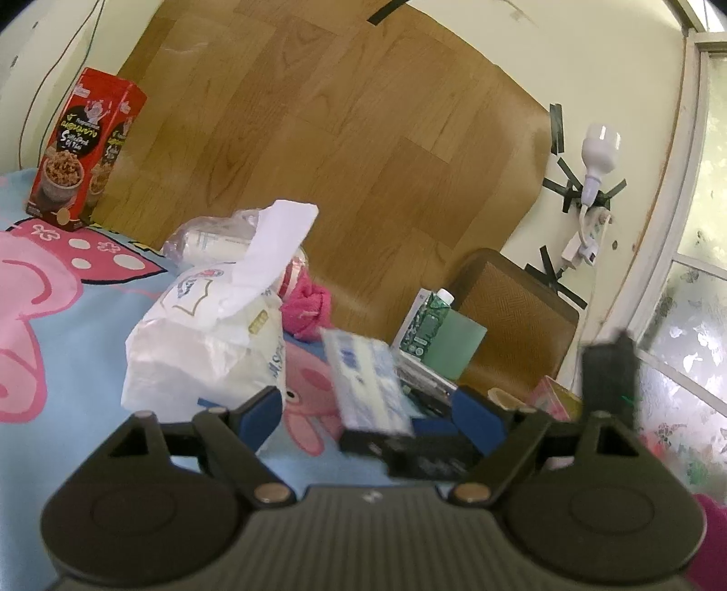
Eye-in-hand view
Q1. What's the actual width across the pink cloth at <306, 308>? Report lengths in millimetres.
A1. Around 54 millimetres.

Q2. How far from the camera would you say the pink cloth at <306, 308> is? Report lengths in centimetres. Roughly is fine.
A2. Around 37 centimetres.

